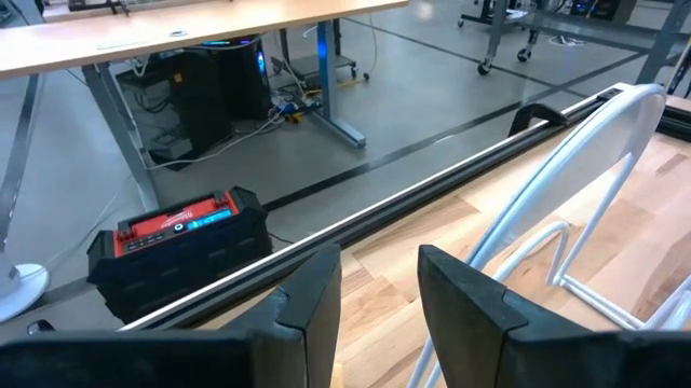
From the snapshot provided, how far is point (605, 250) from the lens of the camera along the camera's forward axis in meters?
0.38

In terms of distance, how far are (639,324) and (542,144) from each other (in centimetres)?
31.6

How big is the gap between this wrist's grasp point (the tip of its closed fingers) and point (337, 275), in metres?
0.03

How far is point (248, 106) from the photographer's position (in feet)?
7.86

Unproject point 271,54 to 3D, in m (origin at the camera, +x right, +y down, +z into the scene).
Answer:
(-0.660, -1.227, 2.984)

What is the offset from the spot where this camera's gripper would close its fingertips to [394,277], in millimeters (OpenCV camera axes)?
(38, 65, 255)

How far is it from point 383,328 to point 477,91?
9.240 feet

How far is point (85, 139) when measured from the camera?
2.38 meters

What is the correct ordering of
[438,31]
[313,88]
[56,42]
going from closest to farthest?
[56,42], [313,88], [438,31]

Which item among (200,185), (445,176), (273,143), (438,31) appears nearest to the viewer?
(445,176)

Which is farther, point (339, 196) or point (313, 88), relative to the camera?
point (313, 88)

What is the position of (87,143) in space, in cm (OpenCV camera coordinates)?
(-175.9, -36.2, 233.5)

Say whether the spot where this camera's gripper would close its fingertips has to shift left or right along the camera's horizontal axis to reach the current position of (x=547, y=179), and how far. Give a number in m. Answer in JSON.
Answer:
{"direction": "right", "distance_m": 0.062}

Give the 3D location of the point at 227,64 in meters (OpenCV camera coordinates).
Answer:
(-0.764, -0.840, 2.190)

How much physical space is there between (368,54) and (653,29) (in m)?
2.25

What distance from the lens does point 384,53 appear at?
3.51 metres

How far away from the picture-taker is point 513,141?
1.757 feet

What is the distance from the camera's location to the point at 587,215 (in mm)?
424

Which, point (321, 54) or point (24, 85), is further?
point (24, 85)

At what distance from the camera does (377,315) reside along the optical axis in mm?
331

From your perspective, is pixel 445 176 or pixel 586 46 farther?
pixel 586 46

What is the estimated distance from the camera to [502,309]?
0.213ft

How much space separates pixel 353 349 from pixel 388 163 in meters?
1.78

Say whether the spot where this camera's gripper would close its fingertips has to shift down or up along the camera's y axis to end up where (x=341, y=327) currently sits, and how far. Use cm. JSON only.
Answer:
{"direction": "down", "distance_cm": 10.1}

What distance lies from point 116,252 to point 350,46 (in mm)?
3216

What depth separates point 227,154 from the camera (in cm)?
215.7

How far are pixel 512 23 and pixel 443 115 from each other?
54.66 inches
